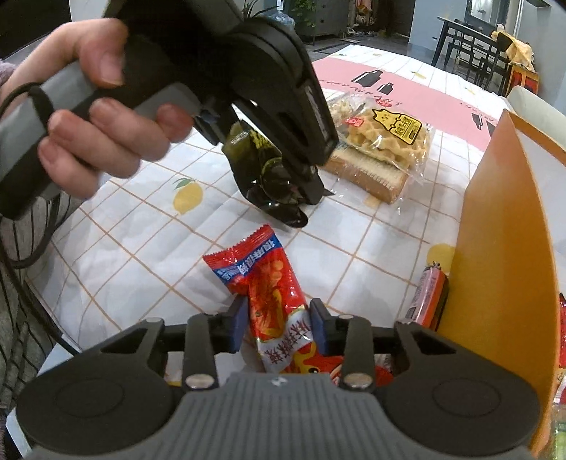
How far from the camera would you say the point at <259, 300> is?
About 13.0 centimetres
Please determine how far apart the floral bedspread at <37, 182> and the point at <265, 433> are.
Floral bedspread not visible
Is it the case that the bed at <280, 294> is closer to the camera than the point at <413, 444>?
Not in this picture
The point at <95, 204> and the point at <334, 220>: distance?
About 24.5 centimetres
